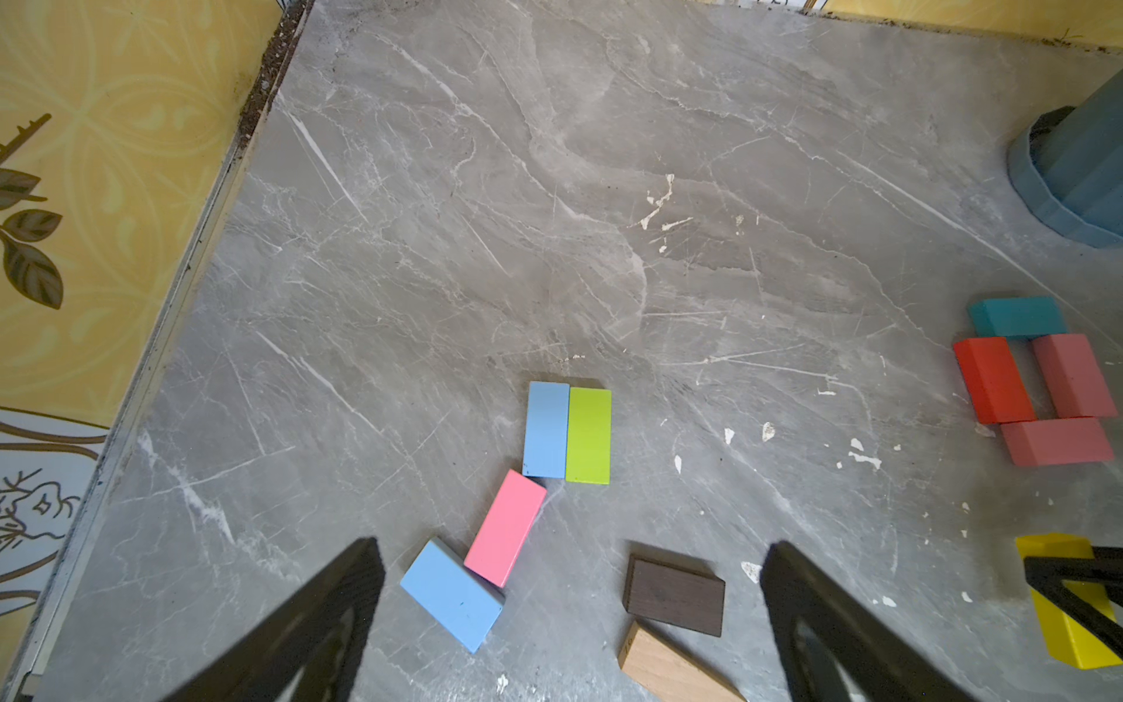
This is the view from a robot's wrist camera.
Question: To reach the red block at pixel x=1000, y=398 in this image, which way should the light blue block at pixel x=446, y=588 go vertically?
Answer: Up.

Question: Is the measured width of the pink block at pixel x=512, y=513 above 0.01 m?
Answer: Yes.

Question: Along the horizontal axis of the image, is the lime-green block at pixel x=590, y=403 left or right of the red block at pixel x=1000, y=398?
Answer: Left.

Question: When the red block at pixel x=1000, y=398 is moved to the light blue block at pixel x=446, y=588, does it go right or left in the photo?
Answer: Left.

Question: If you start at the light blue block at pixel x=446, y=588 and move toward the lime-green block at pixel x=590, y=403 in the picture, do you go down or up?
Answer: Up.

Question: To reach the pink block at pixel x=512, y=513, which way would the red block at pixel x=1000, y=398 need to slide across the image, right or left?
Answer: Left.

